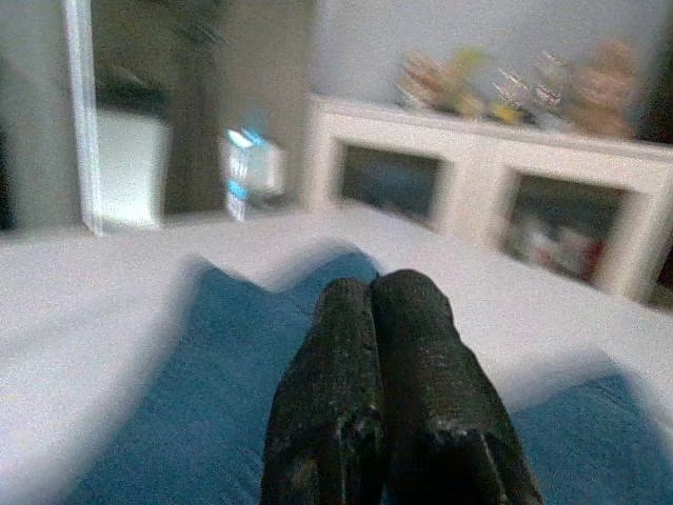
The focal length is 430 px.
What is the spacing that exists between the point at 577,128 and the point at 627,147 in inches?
3.97

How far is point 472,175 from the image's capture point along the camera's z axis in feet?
3.00

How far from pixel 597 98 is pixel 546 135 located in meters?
0.33

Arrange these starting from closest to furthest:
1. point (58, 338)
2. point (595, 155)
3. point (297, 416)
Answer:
point (297, 416) → point (58, 338) → point (595, 155)

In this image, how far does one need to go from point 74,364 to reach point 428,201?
2.610 feet

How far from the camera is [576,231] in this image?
3.114 ft

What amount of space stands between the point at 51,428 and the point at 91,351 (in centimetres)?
7.6

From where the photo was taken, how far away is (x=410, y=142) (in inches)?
36.42

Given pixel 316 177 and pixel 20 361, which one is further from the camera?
pixel 316 177

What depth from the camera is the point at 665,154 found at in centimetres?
83.5

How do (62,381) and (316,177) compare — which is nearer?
(62,381)

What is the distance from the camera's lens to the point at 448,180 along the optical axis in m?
0.93

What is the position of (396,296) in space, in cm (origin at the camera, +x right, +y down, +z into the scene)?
(1.2, 0.9, 8.8)

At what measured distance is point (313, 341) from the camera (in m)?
0.07

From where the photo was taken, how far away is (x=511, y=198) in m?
0.91

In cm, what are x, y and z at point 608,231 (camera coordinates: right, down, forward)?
(59.1, -4.5, 92.1)

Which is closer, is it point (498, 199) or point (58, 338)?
point (58, 338)

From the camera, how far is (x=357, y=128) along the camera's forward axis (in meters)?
0.94

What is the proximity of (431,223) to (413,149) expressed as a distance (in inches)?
6.75

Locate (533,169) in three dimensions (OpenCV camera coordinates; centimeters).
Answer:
(41.0, -17.2, 88.3)

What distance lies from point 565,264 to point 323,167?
59.7cm

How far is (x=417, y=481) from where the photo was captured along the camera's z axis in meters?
0.06

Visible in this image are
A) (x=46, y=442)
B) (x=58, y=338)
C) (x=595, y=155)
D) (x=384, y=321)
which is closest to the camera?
(x=384, y=321)
